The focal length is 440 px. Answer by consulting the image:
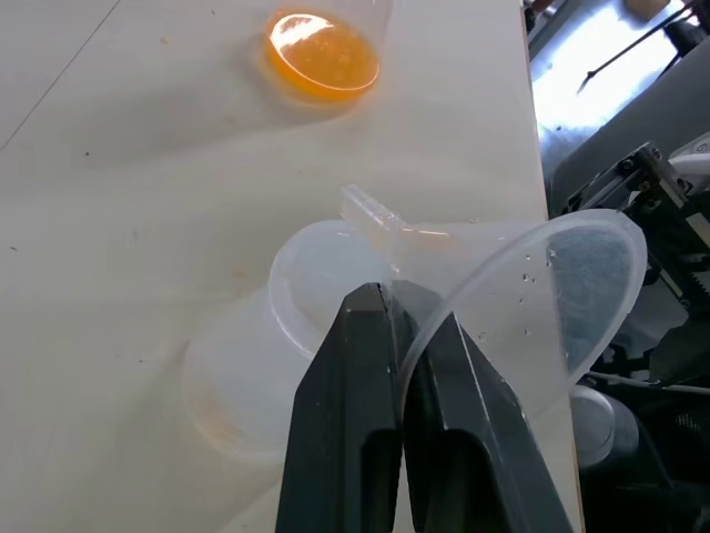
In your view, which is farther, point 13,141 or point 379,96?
point 379,96

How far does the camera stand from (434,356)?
0.066 metres

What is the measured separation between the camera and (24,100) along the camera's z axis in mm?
235

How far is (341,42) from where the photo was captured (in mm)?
341

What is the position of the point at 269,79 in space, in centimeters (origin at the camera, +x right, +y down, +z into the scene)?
(-6.0, -13.2, 30.3)

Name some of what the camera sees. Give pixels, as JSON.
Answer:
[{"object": "funnel", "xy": [521, 289]}]

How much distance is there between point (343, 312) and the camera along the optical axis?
0.075 metres

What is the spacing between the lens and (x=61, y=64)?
0.252m

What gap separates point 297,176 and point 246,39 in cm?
12.0

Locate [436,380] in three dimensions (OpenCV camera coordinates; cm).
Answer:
(1.2, 1.6, 6.3)

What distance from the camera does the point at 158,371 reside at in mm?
198

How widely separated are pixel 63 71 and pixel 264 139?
120 millimetres

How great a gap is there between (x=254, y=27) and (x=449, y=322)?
0.321m

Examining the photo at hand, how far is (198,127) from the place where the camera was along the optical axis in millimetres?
267

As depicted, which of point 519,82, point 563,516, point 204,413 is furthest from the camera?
point 519,82

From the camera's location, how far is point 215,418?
0.198 m

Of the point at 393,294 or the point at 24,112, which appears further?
the point at 24,112
